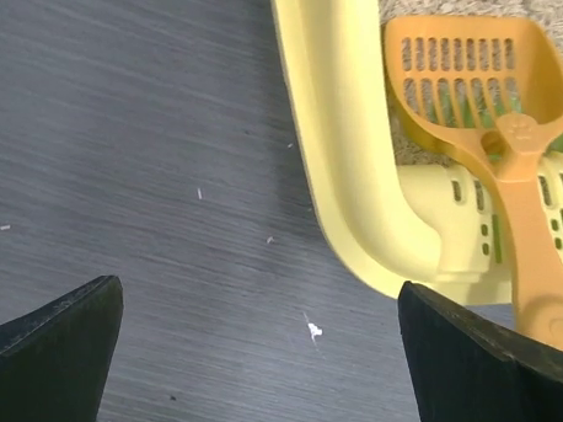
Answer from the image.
Q1. The scoop seen at (x=480, y=83) would linger in the frame longest under a pan in which direction, right or left?
A1. Right

Q2. If the gripper visits the scoop seen at (x=480, y=83) and then comes home, is the outward part of the trip rightward as seen from the wrist camera?
A2. Yes

Q3. Suppose two grippers wait at opposite side edges of the image. Which one, right or left, has the longer reach to the litter box seen at (x=401, y=224)?
A3. Left

